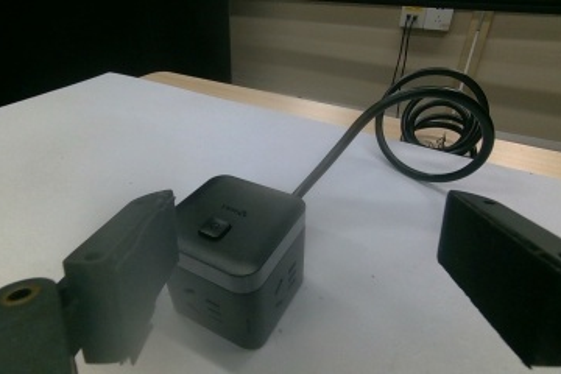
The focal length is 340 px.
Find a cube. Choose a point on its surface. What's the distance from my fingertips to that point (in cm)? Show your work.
Where the fingertips would meet: at (303, 206), depth ~ 11.2 cm
Cube: at (239, 253), depth ~ 14.3 cm
Forward = object depth - fingertip depth = 14.3 - 11.2 = 3.1 cm
Right of the fingertips ~ -2.5 cm
Down from the fingertips ~ 2.2 cm
Total distance = sqrt(forward**2 + right**2 + down**2) = sqrt(3.1**2 + (-2.5)**2 + 2.2**2) = 4.5 cm
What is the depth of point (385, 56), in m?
1.322
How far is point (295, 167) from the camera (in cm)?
30.3
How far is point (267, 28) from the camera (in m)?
1.500
